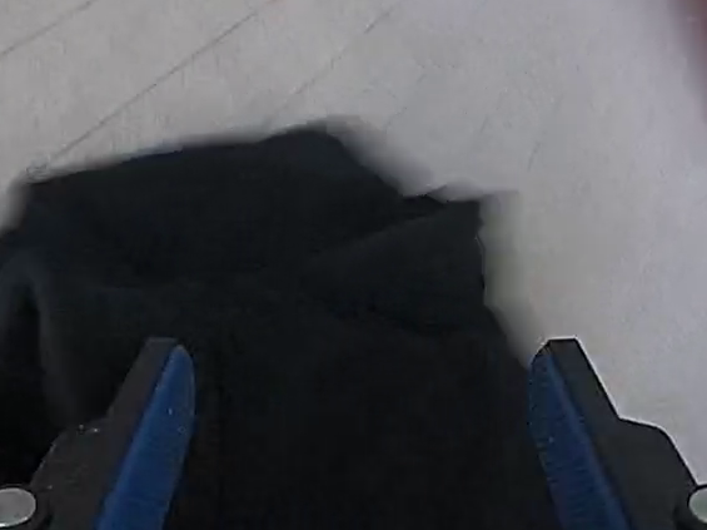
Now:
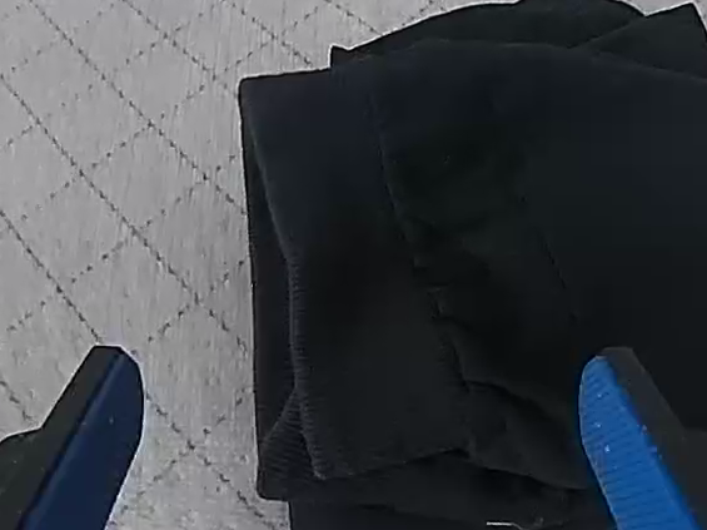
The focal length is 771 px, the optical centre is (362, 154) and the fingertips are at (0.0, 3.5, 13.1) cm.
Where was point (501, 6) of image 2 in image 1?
[244, 144]
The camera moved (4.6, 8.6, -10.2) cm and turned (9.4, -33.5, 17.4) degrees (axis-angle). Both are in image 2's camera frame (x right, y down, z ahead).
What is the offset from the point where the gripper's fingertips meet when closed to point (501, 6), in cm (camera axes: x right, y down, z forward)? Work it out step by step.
In image 1: (244, 144)
Lens distortion: small
Corrected for the turn = (244, 144) rotated by (-9.4, 33.5, -17.4) degrees = (737, 243)
Shift in y = 243 - 6 = 237 px
Pixels from centre = 243 - 154 = 89 px
Depth = (focal length · move down - pixels from centre · move ahead) / shift = (771 · 8.6 - 89 · (-10.2)) / 237 = (6630.6 - (-907.8)) / 237 = 7538.4 / 237 = 31.8 cm
Right of the camera ≈ 5.9 cm
Down from the camera ≈ -6.2 cm
Offset = (right, down, depth) - fingertips = (5.9, -6.2, 31.8) - (0.0, 3.5, 13.1) = (5.9, -9.7, 18.7) cm
Between the fingers? no
